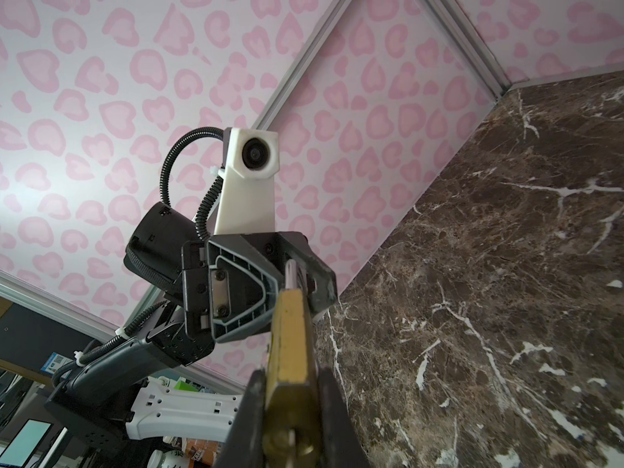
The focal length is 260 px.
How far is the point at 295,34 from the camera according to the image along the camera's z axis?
0.546 m

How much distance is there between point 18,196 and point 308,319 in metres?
0.767

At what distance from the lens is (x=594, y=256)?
0.341 m

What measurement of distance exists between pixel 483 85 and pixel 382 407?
0.697 meters

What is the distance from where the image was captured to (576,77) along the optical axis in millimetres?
502

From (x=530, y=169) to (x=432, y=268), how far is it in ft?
0.708

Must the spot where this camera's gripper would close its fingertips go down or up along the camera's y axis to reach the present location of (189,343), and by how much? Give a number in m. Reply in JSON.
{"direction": "down", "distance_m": 0.060}

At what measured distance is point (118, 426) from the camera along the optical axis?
1.163 ft

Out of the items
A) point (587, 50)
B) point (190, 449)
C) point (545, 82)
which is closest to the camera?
point (587, 50)

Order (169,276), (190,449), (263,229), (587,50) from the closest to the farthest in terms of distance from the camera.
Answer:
(263,229), (169,276), (587,50), (190,449)

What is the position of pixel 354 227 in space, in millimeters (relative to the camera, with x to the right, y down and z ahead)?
(110, -15, 719)

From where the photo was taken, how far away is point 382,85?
0.621 m

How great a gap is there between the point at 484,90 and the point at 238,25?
1.916 feet

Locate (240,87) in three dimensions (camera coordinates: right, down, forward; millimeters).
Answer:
(-155, -296, 554)

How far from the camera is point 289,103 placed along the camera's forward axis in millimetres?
587

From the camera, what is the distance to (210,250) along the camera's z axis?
167 mm

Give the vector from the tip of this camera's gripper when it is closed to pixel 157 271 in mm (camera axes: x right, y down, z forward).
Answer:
(-138, -18, 144)

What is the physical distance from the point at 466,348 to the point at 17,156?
89.0 cm

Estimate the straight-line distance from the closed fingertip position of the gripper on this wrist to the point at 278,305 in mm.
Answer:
26

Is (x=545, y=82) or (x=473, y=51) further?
(x=473, y=51)

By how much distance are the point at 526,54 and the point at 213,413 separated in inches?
33.22

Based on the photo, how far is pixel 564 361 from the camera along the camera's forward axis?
310mm

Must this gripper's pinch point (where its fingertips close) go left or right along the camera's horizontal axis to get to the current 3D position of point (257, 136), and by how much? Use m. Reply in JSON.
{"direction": "left", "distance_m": 0.030}

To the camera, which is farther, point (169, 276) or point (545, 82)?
point (545, 82)

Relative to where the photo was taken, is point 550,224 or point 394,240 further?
point 394,240

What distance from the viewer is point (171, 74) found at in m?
0.519

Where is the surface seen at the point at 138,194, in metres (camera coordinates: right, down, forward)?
(-0.400, -0.086, 0.569)
